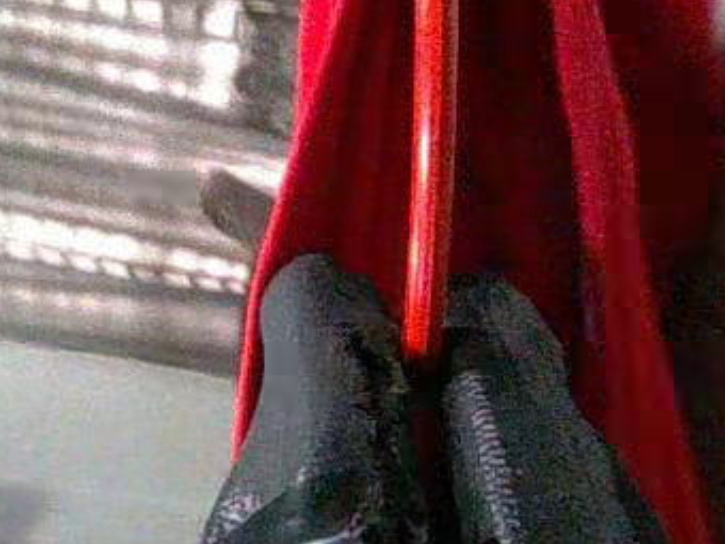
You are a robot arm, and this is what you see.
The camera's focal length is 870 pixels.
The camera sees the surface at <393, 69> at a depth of 5 in.
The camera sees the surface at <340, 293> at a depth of 3 in.
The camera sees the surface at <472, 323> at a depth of 3 in.
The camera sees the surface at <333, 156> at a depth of 5 in.
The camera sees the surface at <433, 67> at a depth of 3 in.
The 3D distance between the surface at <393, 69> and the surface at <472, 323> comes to 2 in.
